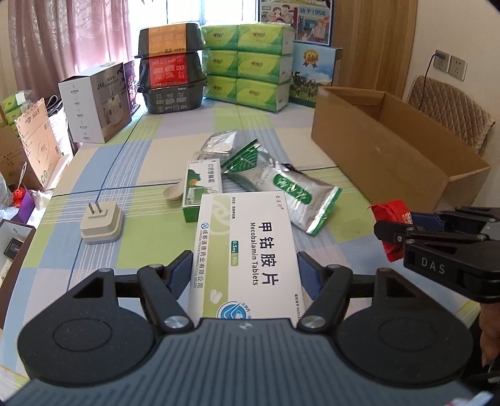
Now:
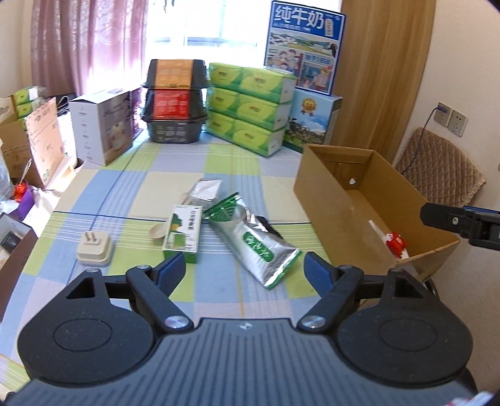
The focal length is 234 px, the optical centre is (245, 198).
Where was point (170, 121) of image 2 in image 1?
[169, 88]
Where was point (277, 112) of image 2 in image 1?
[281, 64]
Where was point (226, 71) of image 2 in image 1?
[221, 32]
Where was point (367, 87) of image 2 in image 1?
[364, 39]
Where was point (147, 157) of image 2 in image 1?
[150, 127]
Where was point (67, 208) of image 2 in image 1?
[66, 190]
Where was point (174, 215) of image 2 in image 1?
[190, 171]
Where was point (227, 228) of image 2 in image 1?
[253, 176]
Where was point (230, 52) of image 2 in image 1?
hidden
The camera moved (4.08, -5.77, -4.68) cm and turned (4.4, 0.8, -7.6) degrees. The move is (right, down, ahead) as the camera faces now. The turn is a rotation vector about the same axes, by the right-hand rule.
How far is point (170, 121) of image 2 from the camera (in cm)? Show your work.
Match in image 1: (169, 88)
Lens distortion: too large to triangulate
Depth by eye ~ 62.3 cm
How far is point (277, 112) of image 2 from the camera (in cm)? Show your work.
Match in image 1: (281, 64)
Lens distortion: too large to triangulate
Depth by eye ~ 60.1 cm
